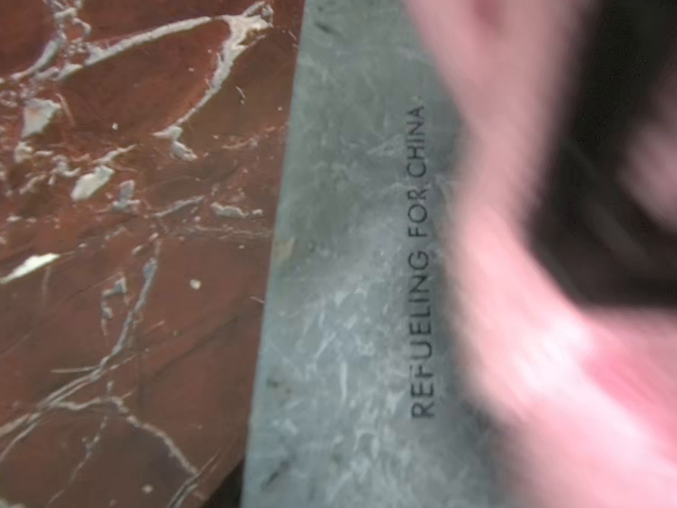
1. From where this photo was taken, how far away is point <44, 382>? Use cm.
Point <44, 382> sits 12.2 centimeters from the camera.
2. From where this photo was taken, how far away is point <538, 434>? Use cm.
Point <538, 434> sits 5.4 centimeters from the camera.
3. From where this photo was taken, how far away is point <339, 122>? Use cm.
Point <339, 122> sits 9.2 centimeters from the camera.
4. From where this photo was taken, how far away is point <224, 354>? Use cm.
Point <224, 354> sits 11.7 centimeters from the camera.
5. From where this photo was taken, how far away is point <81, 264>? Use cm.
Point <81, 264> sits 13.0 centimeters from the camera.
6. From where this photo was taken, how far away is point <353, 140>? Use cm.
Point <353, 140> sits 9.0 centimeters from the camera.
